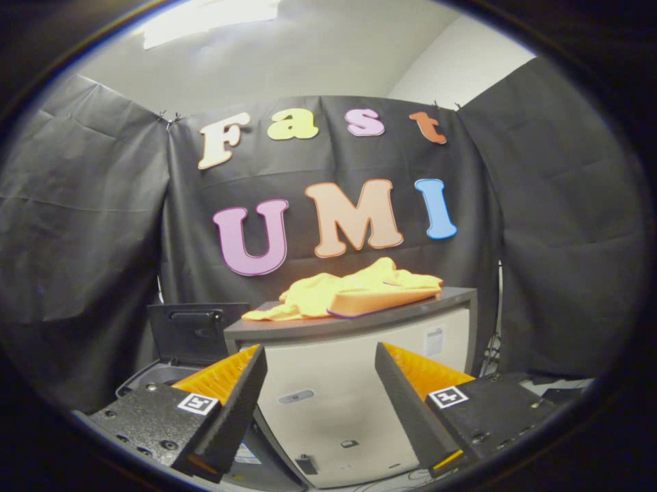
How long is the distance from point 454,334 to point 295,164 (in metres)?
0.823

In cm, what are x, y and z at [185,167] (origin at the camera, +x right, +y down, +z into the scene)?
(-61.8, -40.3, 77.4)

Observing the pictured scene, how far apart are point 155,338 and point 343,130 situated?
3.743 feet

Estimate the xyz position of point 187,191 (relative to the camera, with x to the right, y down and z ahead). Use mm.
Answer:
(-581, -266, 772)

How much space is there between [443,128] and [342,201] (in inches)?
31.26

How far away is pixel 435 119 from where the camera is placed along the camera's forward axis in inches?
36.57

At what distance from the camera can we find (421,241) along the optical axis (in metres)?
0.825

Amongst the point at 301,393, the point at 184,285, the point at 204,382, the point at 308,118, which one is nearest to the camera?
the point at 204,382

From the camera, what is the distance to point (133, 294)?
0.538 meters

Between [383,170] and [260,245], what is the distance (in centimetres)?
59.1

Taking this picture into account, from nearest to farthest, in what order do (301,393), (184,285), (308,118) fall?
1. (301,393)
2. (184,285)
3. (308,118)

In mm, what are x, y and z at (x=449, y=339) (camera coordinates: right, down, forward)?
(192, 166, 285)

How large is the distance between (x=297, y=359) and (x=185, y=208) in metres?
0.818

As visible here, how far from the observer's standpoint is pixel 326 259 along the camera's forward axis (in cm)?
80.0

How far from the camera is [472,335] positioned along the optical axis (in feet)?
0.958

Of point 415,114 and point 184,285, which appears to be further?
point 415,114

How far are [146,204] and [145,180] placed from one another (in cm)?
12.0

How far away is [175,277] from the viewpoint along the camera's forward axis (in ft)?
2.324

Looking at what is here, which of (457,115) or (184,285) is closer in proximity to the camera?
(184,285)

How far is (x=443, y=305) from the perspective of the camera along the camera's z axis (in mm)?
280

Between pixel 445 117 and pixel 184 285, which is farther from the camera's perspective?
pixel 445 117

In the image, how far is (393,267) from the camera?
17.09 inches

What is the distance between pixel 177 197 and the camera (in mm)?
744
